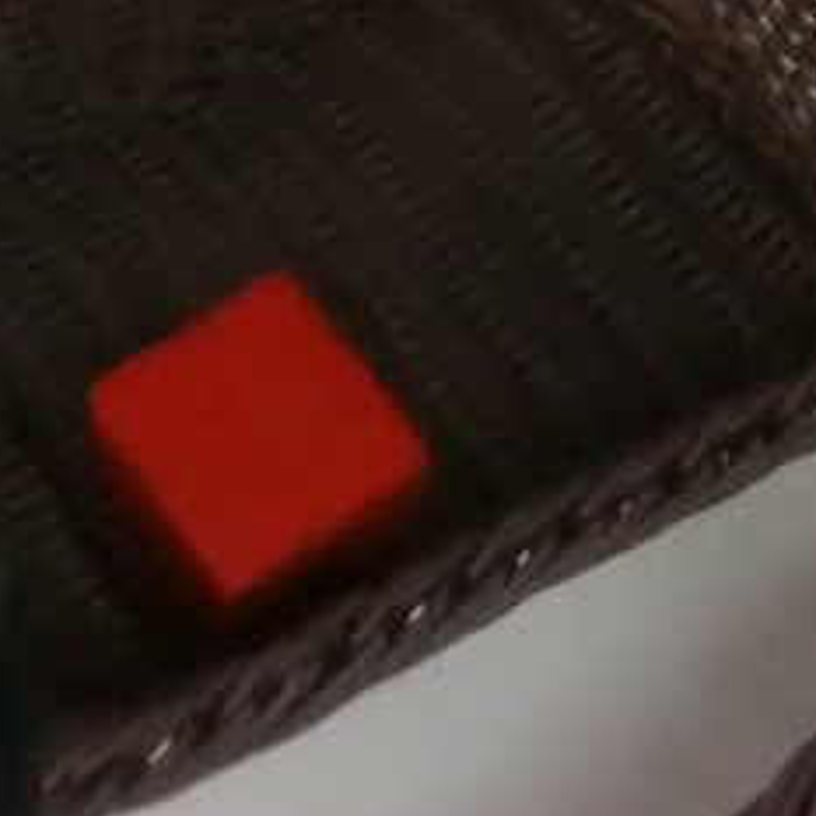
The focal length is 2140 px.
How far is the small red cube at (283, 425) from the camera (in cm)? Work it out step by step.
Physical span ≈ 5.3 cm
Edges: (147, 516), (369, 369)
Span in pixels = √((369 − 147)² + (516 − 369)²) = 266 px
Depth = focal length × physical span ÷ span in pixels = 2140 × 5.3 ÷ 266 = 42.6 cm
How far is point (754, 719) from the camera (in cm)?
45.6
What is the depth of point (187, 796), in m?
0.445
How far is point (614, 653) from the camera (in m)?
0.463
